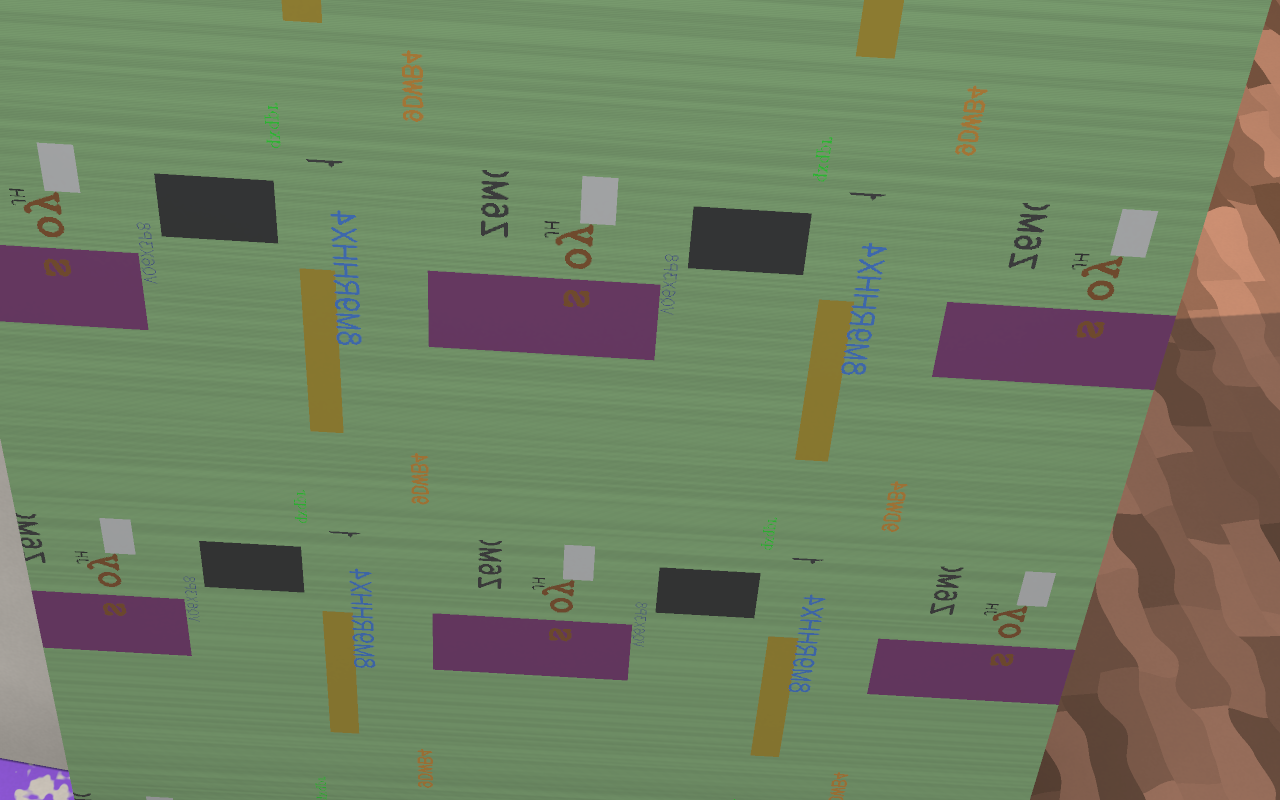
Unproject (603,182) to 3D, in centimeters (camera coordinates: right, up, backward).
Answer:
(-0.6, 3.4, -34.2)

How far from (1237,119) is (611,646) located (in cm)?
37.1

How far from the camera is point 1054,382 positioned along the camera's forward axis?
1.212 ft

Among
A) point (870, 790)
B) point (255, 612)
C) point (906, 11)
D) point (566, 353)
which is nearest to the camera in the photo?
point (906, 11)

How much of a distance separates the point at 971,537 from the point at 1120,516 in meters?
0.183

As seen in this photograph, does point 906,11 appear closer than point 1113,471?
Yes

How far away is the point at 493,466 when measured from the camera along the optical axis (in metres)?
0.387

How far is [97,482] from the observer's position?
0.392 meters

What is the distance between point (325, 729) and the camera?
0.440 m

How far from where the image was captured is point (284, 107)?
1.096ft

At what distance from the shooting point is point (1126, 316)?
359 mm

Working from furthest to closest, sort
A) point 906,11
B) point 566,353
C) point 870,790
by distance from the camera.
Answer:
point 870,790, point 566,353, point 906,11

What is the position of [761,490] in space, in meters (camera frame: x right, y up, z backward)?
(0.022, -0.016, -0.389)

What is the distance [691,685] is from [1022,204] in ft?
0.432

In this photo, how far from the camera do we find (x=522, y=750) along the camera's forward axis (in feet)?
1.455

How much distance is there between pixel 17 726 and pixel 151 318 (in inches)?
6.06

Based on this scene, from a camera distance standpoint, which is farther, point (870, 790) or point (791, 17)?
point (870, 790)

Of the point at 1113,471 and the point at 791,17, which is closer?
the point at 791,17

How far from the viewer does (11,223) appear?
0.351m

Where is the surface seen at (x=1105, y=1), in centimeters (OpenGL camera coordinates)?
(6.8, 5.8, -31.7)

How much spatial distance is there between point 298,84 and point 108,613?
13.4 centimetres

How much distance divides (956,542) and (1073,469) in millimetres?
27

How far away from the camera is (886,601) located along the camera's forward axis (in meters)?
0.409
